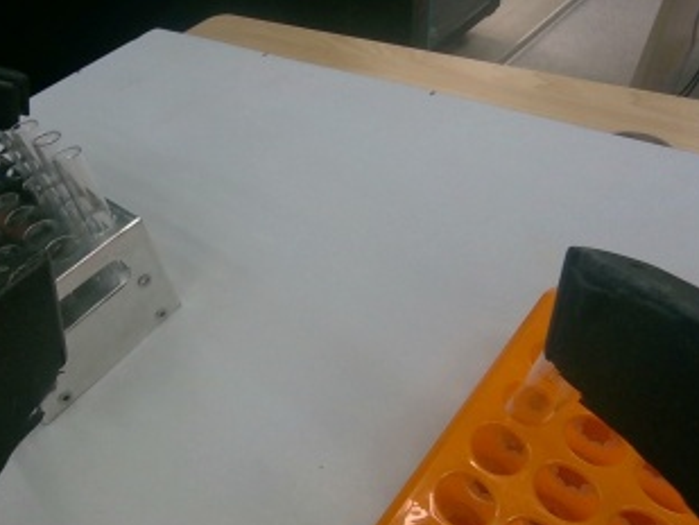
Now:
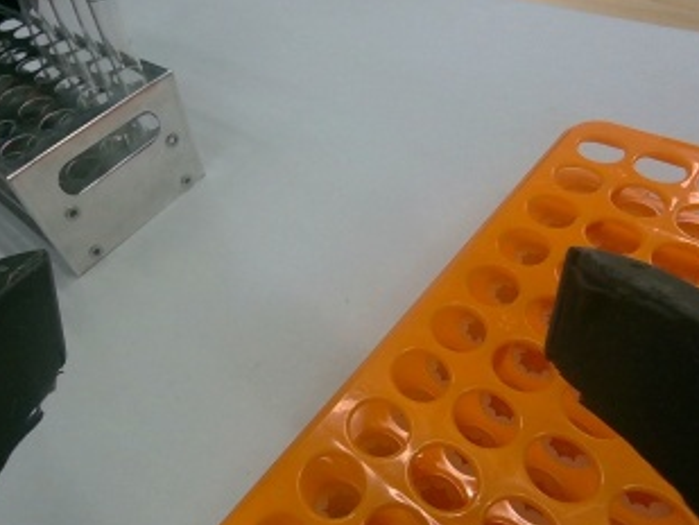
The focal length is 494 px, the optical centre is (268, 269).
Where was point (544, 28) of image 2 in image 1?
[526, 138]
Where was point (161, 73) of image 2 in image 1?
[130, 221]
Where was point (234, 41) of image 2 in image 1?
[218, 146]
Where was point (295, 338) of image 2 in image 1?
[266, 512]
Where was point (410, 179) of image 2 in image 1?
[390, 317]
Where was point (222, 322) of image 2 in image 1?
[191, 488]
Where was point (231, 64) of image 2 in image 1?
[214, 172]
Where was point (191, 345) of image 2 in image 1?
[157, 516]
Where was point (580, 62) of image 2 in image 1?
[563, 179]
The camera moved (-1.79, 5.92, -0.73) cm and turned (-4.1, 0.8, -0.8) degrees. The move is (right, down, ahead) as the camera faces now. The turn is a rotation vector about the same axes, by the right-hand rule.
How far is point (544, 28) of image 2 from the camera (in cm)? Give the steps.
In image 1: (526, 138)
Lens distortion: small
With the camera's turn undone = (526, 138) rotated by (4.1, -0.8, 0.8) degrees = (525, 104)
Disparity in y = 104 - 28 = 76 px
Pixels from centre = 104 - 269 = -165 px
Depth = (focal length * move down - pixels from centre * move ahead) / disparity = (494 * 5.92 - (-165) * (-0.73)) / 76 = (2924.48 - 120.45) / 76 = 2804.03 / 76 = 36.9 cm
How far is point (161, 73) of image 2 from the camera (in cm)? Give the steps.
In image 1: (130, 221)
Lens distortion: small
With the camera's turn undone = (130, 221) rotated by (4.1, -0.8, 0.8) degrees = (122, 183)
Disparity in y = 183 - 73 = 110 px
Pixels from centre = 183 - 269 = -86 px
Depth = (focal length * move down - pixels from centre * move ahead) / disparity = (494 * 5.92 - (-86) * (-0.73)) / 110 = (2924.48 - 62.78) / 110 = 2861.7 / 110 = 26.0 cm
